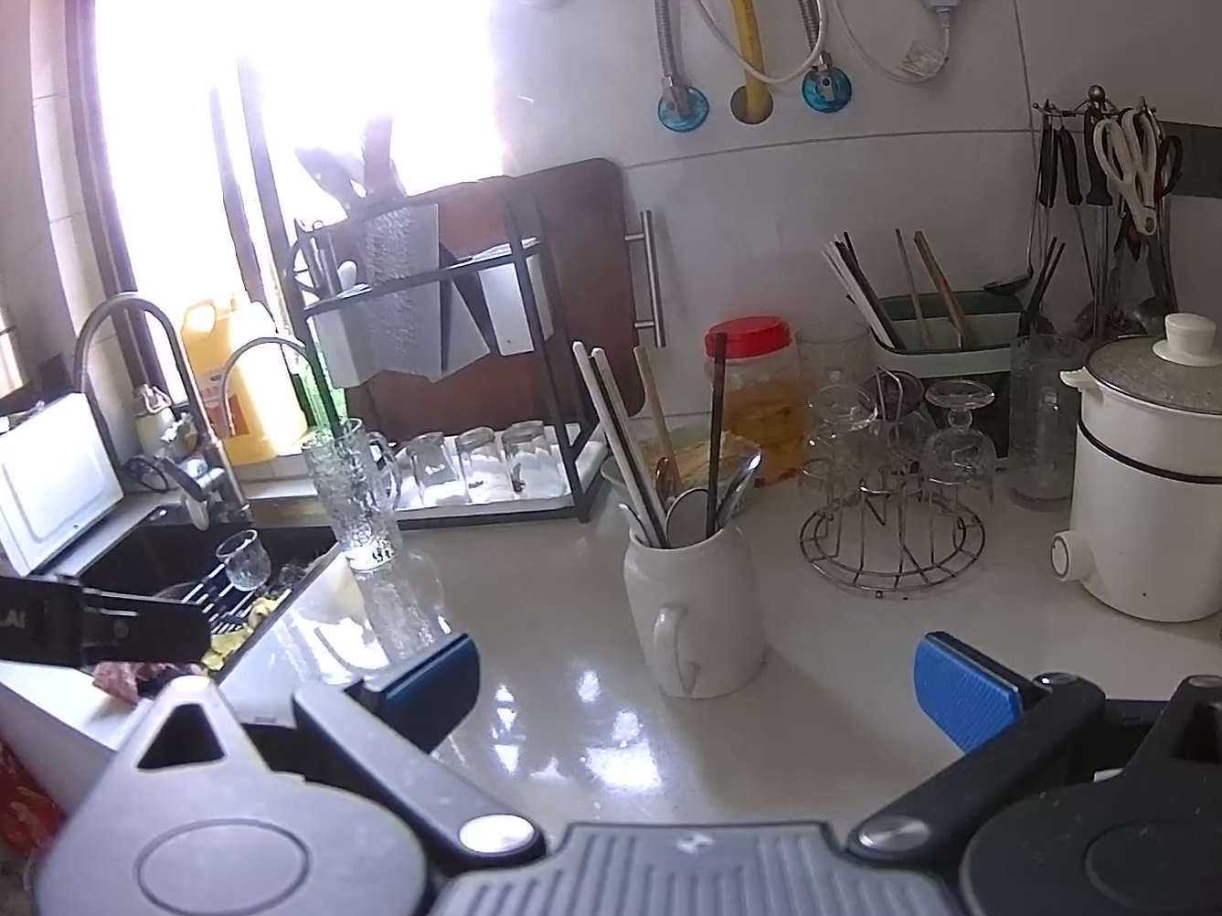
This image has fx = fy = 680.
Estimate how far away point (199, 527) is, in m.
0.909
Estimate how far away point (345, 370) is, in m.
0.696
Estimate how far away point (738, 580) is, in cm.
44.4
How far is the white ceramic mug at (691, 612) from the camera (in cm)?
46.2
